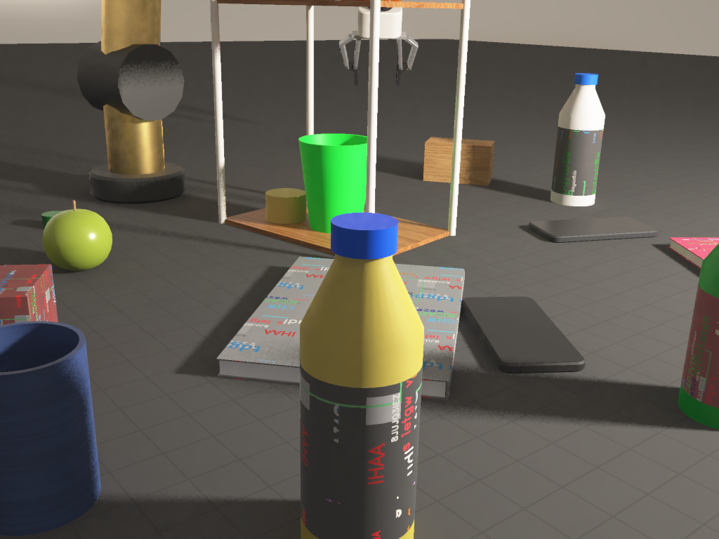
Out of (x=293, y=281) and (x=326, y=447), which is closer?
(x=326, y=447)

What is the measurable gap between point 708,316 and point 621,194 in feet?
2.251

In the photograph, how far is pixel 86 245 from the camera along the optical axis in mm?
743

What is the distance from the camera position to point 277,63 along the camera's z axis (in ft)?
11.605

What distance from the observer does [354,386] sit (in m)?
0.336

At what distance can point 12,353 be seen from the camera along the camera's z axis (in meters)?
0.420

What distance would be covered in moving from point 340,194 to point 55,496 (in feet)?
1.781

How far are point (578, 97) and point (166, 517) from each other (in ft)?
2.724

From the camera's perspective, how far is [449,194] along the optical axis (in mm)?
1121

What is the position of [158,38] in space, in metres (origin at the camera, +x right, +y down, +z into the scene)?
(-0.267, -0.307, 1.020)

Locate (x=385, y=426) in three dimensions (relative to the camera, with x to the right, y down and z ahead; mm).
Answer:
(11, 70, 344)

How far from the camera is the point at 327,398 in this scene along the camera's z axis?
34.2 centimetres

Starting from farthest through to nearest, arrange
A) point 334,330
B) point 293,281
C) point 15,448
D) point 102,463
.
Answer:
point 293,281 → point 102,463 → point 15,448 → point 334,330

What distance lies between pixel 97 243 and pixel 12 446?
0.404 meters

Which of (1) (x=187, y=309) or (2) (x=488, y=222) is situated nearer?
(1) (x=187, y=309)

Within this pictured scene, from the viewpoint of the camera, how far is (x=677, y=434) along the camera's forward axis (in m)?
0.496

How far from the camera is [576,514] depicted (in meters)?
0.416
